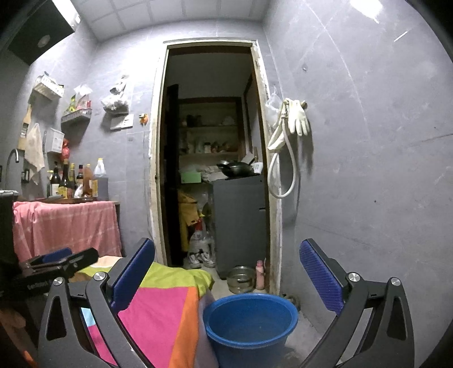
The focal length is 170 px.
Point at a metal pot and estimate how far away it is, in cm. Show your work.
Location: (235, 169)
Opposite edges: (220, 169), (253, 170)
Apparent size = sqrt((253 - 220)^2 + (170 - 169)^2) = 33 px
Actual size ≈ 30.6 cm
Distance = focal length * actual size / apparent size = 170 * 30.6 / 33 = 157.6 cm
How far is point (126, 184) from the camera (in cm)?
91.1
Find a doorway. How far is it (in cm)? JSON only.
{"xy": [169, 153], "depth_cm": 177.7}
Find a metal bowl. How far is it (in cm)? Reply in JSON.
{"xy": [241, 277], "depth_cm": 114.6}
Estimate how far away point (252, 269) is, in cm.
122.2
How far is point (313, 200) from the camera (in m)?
0.781
